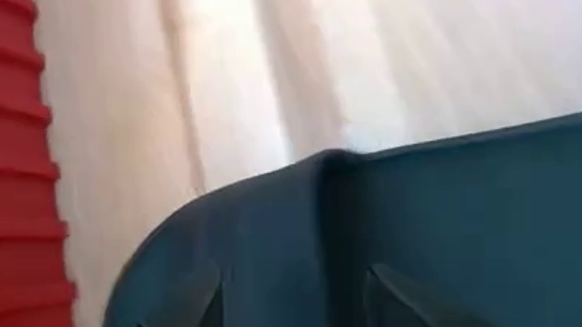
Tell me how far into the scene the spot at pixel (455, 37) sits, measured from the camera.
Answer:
0.182 meters
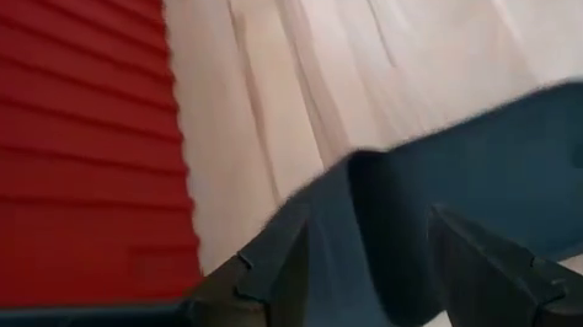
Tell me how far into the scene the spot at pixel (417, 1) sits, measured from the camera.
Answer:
0.261 meters
